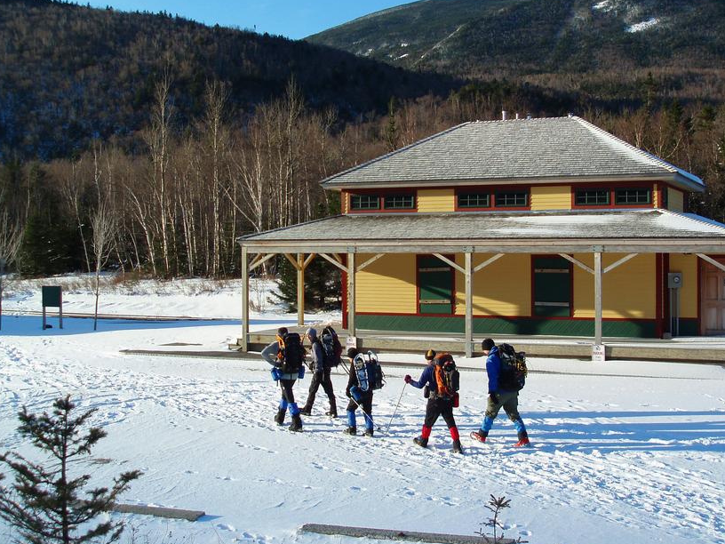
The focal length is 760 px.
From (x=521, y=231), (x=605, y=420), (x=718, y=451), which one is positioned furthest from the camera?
(x=521, y=231)

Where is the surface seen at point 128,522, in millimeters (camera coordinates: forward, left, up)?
(7253, 2218, -2369)

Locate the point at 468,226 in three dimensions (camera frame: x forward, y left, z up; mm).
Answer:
(20203, -2845, 1227)

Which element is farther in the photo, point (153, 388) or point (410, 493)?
point (153, 388)

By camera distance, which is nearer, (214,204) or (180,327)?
(180,327)

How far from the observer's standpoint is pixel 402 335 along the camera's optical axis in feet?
67.4

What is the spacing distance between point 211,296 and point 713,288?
23593 mm

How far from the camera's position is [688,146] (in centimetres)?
4475

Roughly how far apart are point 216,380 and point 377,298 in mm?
6960

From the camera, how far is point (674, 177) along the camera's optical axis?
20.0 meters

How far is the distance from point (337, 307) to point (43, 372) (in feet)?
53.5

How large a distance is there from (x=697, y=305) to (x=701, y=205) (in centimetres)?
1993

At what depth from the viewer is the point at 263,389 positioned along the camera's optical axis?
14.9m

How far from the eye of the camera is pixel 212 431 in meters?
11.2

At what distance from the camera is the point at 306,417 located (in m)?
12.1

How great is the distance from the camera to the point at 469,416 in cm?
1212

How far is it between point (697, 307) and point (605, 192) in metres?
3.92

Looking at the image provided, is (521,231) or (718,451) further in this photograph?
(521,231)

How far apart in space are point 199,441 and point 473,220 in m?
12.4

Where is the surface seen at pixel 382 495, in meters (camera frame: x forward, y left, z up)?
(8.16, -0.22, -2.40)

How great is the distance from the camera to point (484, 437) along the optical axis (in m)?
10.4

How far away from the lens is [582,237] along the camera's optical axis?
17.6m

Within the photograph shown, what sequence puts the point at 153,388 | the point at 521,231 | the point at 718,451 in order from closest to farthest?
1. the point at 718,451
2. the point at 153,388
3. the point at 521,231
